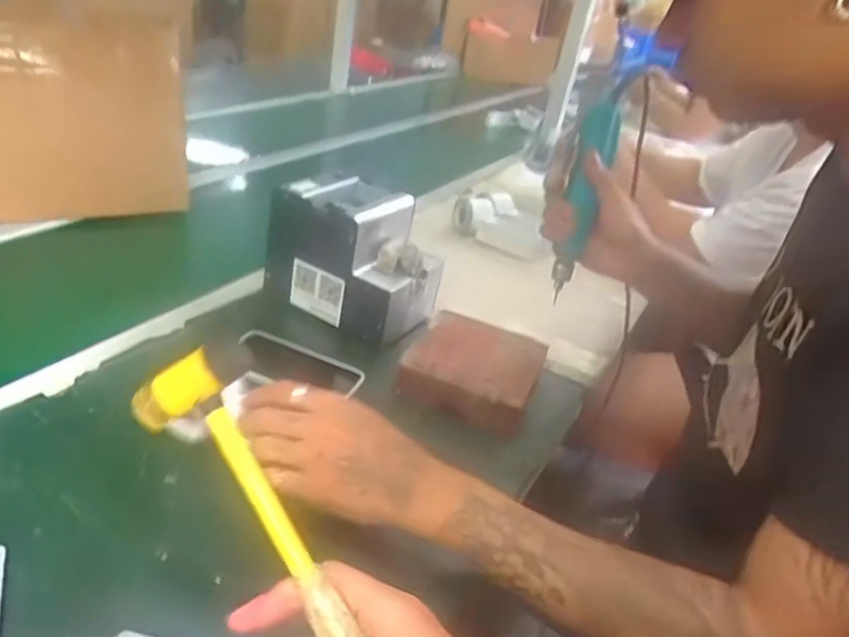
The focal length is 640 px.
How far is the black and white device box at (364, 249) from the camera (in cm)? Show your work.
Opposite edges: (265, 261), (443, 261)
Actual size ≈ 22.3 cm
Size in the image = 443 - 265 = 178 px
Distance from the camera = focal length · actual size / size in the image = 640 · 22.3 / 178 = 80.2 cm
